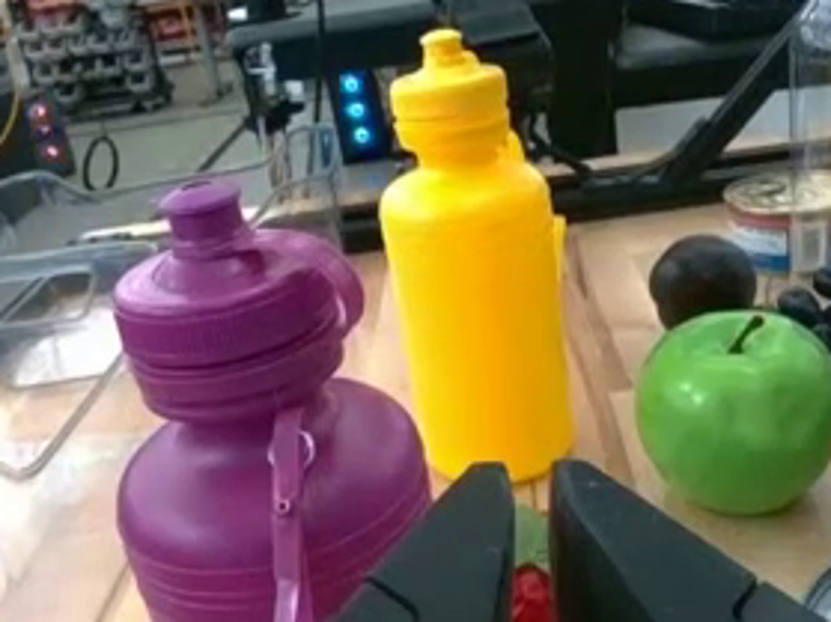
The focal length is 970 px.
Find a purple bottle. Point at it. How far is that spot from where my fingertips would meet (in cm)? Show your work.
Where the fingertips would meet: at (532, 495), depth: about 11.0 cm
Purple bottle: at (263, 483), depth: about 19.7 cm
Forward = object depth - fingertip depth = 19.7 - 11.0 = 8.7 cm
Right of the fingertips: about -4.7 cm
Down from the fingertips: about 1.3 cm
Total distance = sqrt(forward^2 + right^2 + down^2) = sqrt(8.7^2 + (-4.7)^2 + 1.3^2) = 10.0 cm
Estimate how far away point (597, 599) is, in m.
0.084
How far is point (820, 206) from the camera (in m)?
0.493
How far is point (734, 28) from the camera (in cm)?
103.1
